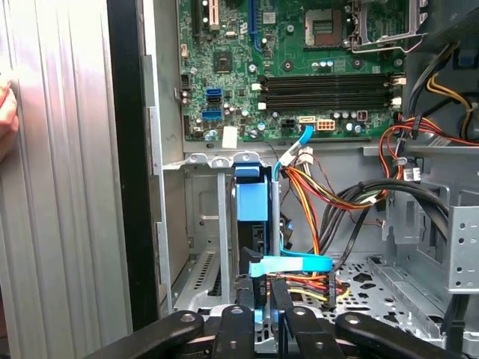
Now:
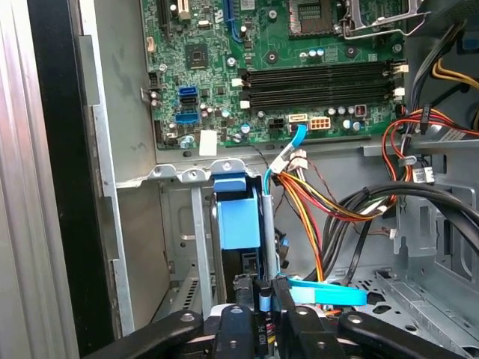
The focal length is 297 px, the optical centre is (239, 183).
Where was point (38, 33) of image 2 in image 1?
[115, 53]
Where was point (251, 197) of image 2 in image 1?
[263, 182]
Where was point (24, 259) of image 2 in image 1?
[66, 227]
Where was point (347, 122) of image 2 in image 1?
[350, 125]
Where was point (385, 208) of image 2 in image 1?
[375, 200]
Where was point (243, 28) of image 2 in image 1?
[264, 40]
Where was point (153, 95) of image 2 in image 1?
[184, 94]
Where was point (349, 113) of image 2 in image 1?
[351, 117]
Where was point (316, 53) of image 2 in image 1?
[326, 64]
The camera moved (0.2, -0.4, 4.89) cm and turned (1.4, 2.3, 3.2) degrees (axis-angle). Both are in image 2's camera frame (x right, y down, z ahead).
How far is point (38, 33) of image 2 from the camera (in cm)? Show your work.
Same point in image 1: (115, 53)
Lens distortion: small
Without the rotation = (115, 53) rotated by (-1.4, -2.3, -3.2) degrees = (95, 67)
Disparity in x = 95 - 38 = 57 px
Pixels from centre = 95 - 239 = -144 px
Depth = (focal length * move right - pixels from centre * move ahead) / disparity = (297 * 0.2 - (-144) * 4.89) / 57 = (59.4 - (-704.16)) / 57 = 763.56 / 57 = 13.4 cm
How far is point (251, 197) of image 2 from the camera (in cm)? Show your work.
Same point in image 1: (263, 182)
Lens distortion: small
Without the rotation = (263, 182) rotated by (-1.4, -2.3, -3.2) degrees = (251, 188)
Disparity in y = 188 - 197 = -9 px, too small to triangulate
Estimated depth: about 16.1 cm
